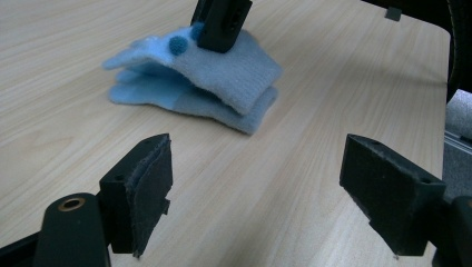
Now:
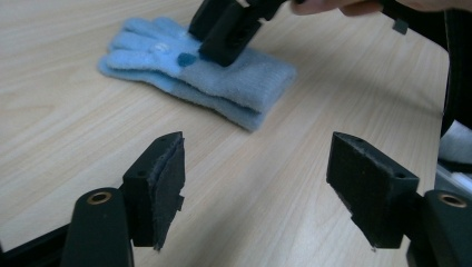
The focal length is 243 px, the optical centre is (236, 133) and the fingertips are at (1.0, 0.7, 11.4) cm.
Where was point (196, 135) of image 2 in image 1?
[199, 145]
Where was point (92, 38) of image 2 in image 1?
[101, 73]
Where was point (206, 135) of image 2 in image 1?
[208, 144]
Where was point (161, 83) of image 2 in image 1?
[164, 101]
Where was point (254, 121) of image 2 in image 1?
[251, 124]
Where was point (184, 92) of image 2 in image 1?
[184, 107]
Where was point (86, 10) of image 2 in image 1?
[93, 50]
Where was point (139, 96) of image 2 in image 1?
[146, 117]
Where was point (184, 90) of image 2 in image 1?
[184, 104]
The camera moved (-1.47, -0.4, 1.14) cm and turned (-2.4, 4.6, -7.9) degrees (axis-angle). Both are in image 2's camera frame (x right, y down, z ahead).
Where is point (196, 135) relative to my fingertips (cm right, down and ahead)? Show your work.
In image 1: (199, 145)
Lens distortion: small
With the camera's turn undone = (199, 145) rotated by (2.4, -4.6, 7.9) degrees = (178, 128)
Parallax in x = 178 - 196 = -18 px
Pixels from centre = 178 - 236 = -58 px
Depth = (focal length × move right - pixels from centre × move ahead) / parallax = (243 × (-1.47) - (-58) × 1.14) / (-18) = (-357.21 - (-66.12)) / (-18) = -291.09 / (-18) = 16.2 cm
Right of the camera = (x - centre x) × depth / focal length = (196 - 236) × 16.2 / 243 = -2.7 cm
Down from the camera = (y - centre y) × depth / focal length = (135 - 133) × 16.2 / 243 = 0.1 cm
Offset = (right, down, depth) - fingertips = (-2.7, 0.1, 16.2) - (1.0, 0.7, 11.4) = (-3.7, -0.6, 4.8) cm
Between the fingers? no
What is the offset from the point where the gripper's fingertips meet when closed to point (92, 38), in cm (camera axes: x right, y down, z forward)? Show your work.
In image 1: (101, 73)
Lens distortion: small
With the camera's turn undone = (101, 73) rotated by (2.4, -4.6, 7.9) degrees = (83, 38)
Parallax in x = 83 - 92 = -9 px, too small to triangulate
Depth ≈ 18.9 cm
Right of the camera = (x - centre x) × depth / focal length = (92 - 236) × 18.9 / 243 = -11.2 cm
Down from the camera = (y - centre y) × depth / focal length = (38 - 133) × 18.9 / 243 = -7.4 cm
Offset = (right, down, depth) - fingertips = (-11.2, -7.4, 18.9) - (1.0, 0.7, 11.4) = (-12.2, -8.1, 7.5) cm
Between the fingers? no
